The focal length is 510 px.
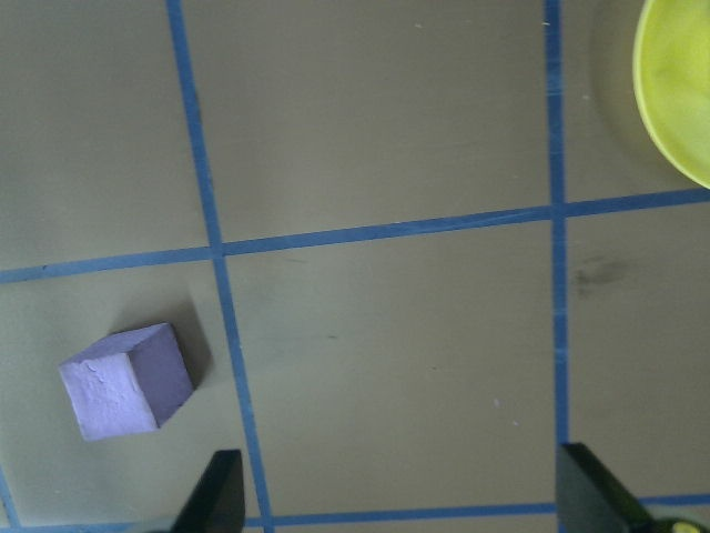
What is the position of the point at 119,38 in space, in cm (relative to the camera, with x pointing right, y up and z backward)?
(-16.3, 15.5, -34.8)

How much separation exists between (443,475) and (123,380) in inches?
9.95

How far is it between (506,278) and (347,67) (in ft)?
0.596

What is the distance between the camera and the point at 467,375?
15.25 inches

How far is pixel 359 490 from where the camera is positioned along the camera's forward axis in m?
0.422

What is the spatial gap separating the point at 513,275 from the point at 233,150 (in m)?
0.216

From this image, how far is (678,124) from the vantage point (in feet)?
1.069

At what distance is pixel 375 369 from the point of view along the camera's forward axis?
0.393 meters

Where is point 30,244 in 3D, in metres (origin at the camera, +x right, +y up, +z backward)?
(-0.252, 0.016, -0.392)

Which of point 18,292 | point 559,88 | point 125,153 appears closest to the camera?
point 559,88

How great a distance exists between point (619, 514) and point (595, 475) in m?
0.015

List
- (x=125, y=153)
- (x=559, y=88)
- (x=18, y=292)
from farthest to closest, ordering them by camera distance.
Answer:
1. (x=18, y=292)
2. (x=125, y=153)
3. (x=559, y=88)

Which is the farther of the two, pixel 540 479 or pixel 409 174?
pixel 540 479

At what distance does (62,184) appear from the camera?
37.7 centimetres

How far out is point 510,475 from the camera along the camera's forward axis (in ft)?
1.333

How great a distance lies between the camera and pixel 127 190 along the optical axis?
37.4cm

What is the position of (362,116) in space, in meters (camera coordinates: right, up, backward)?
(0.002, 0.101, -0.346)

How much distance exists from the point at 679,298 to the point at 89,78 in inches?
17.32

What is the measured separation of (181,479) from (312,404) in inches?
5.42

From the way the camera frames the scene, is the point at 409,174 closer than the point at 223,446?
Yes

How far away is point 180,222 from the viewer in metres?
0.377

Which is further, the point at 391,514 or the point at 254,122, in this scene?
the point at 391,514

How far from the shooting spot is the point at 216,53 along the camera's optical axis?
1.130 feet
